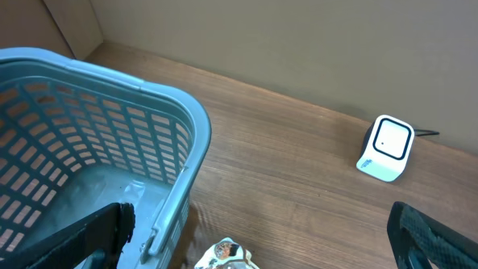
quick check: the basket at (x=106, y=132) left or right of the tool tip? left
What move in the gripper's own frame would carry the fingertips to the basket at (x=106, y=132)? left by 240 mm, down by 120 mm, forward by 292 mm
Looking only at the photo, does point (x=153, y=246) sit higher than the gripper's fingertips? no
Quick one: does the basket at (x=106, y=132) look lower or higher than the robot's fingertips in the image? higher
